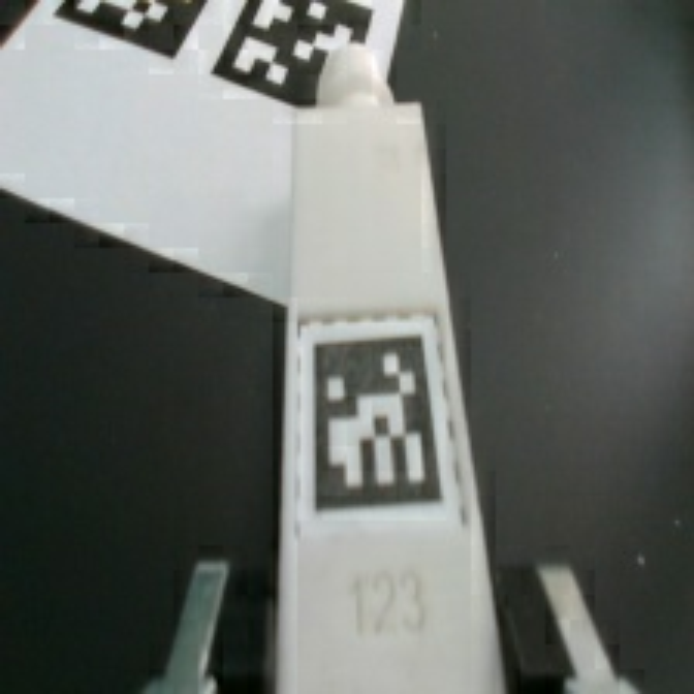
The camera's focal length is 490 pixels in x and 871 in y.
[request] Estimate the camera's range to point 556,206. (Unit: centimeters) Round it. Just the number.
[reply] 16
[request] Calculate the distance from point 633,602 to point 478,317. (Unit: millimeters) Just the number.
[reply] 52
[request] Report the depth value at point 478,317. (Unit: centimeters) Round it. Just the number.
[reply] 13
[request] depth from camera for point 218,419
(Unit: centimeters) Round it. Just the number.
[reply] 12
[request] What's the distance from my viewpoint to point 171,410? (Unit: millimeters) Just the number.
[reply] 116
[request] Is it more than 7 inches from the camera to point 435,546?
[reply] No.
